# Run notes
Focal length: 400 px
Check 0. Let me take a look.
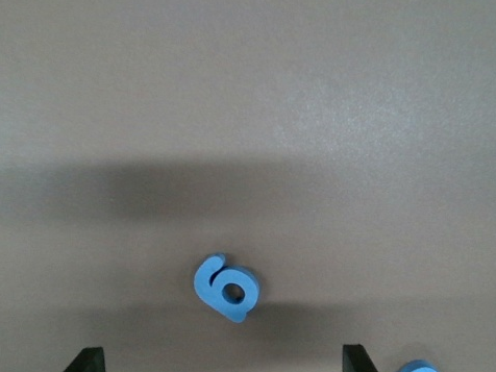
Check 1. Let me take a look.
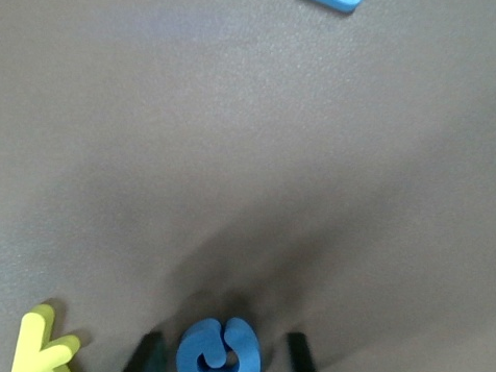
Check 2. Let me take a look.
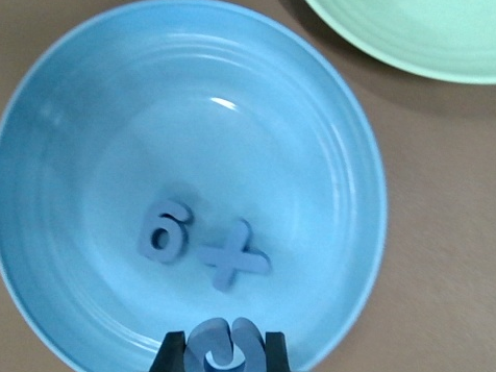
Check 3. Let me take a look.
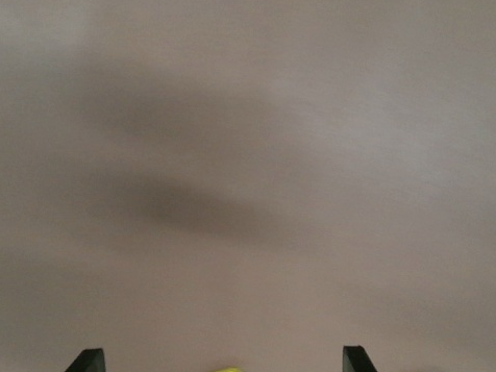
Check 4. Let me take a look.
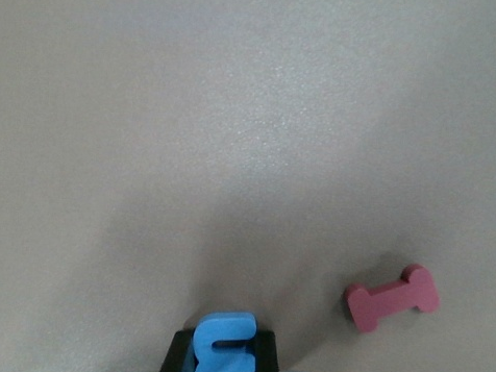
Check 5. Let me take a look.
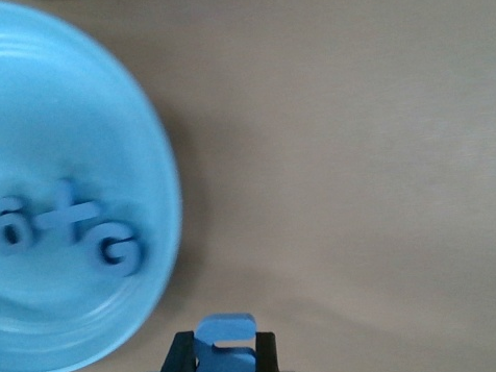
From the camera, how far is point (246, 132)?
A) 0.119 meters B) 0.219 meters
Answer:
B) 0.219 meters
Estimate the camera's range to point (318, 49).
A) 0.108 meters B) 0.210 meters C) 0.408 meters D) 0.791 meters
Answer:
B) 0.210 meters
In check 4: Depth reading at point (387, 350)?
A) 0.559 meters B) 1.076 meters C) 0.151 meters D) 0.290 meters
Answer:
C) 0.151 meters
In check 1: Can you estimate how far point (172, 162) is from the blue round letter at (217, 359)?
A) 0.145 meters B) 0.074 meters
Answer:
B) 0.074 meters
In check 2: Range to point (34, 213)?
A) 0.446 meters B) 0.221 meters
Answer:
B) 0.221 meters
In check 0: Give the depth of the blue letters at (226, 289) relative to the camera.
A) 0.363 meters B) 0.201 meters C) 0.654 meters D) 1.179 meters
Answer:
B) 0.201 meters
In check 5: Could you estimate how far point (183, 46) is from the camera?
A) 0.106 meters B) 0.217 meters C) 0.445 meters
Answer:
B) 0.217 meters
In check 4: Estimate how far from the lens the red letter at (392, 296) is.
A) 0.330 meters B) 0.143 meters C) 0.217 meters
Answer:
B) 0.143 meters
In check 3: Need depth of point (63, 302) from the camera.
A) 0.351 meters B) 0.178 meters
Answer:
A) 0.351 meters
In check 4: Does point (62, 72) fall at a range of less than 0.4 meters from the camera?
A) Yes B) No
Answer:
A) Yes
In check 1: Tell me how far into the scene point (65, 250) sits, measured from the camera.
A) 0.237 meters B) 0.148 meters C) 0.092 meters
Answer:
B) 0.148 meters
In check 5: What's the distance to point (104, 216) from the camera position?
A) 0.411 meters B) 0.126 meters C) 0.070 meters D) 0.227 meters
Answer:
D) 0.227 meters
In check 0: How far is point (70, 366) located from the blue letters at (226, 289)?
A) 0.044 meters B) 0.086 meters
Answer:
B) 0.086 meters
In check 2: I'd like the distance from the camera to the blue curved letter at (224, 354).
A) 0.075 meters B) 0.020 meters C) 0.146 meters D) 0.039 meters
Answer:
C) 0.146 meters
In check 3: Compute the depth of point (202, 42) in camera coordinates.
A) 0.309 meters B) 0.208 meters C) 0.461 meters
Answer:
A) 0.309 meters
